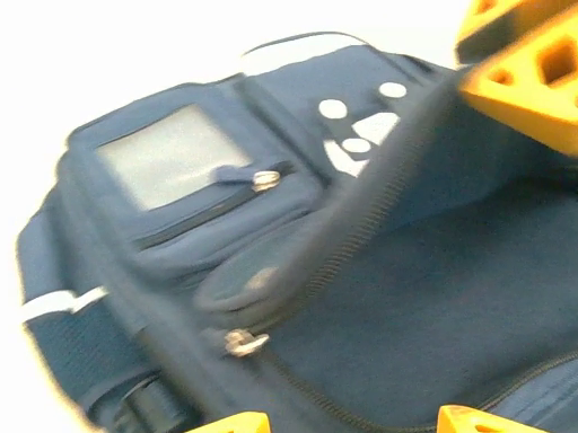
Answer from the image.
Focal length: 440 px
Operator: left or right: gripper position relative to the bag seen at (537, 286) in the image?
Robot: left
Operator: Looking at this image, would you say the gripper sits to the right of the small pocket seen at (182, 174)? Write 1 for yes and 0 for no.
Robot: 1
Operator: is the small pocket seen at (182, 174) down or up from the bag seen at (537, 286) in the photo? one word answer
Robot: up
